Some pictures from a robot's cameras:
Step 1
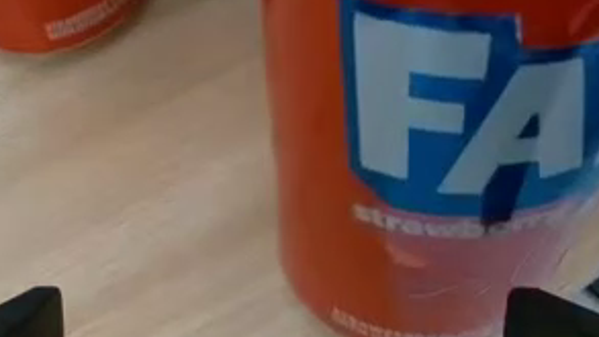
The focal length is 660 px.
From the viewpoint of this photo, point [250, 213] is 178 mm away.
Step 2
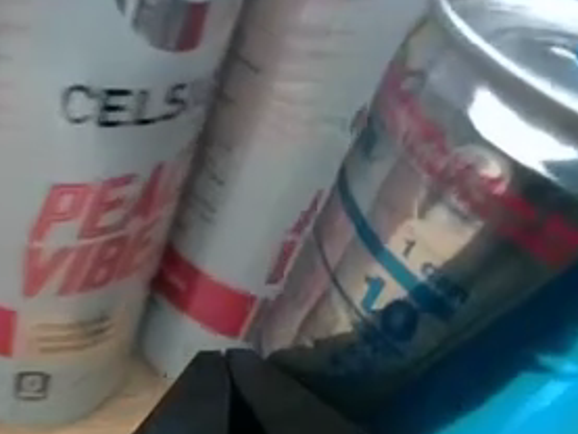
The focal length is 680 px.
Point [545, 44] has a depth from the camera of 110 mm.
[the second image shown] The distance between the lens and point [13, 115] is 106 mm.
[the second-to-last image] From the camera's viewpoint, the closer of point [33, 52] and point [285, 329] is point [285, 329].
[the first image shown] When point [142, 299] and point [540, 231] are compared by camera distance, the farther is point [142, 299].
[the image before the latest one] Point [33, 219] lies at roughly 178 mm from the camera.
